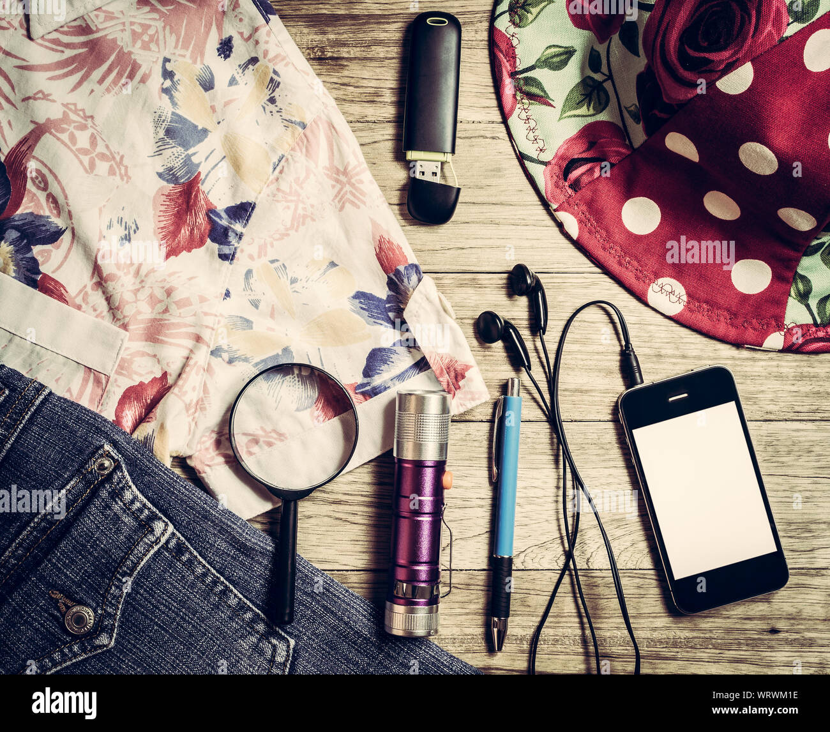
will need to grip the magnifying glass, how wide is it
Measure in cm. The real width of the magnifying glass is roughly 6.1 centimeters.
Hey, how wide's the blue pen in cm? Edge to edge, the blue pen spans 0.9 centimeters.
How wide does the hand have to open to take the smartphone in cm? To fit around the smartphone, the fingers should spread 6.1 centimeters.
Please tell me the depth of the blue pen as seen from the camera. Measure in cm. The camera is separated from the blue pen by 34.5 centimeters.
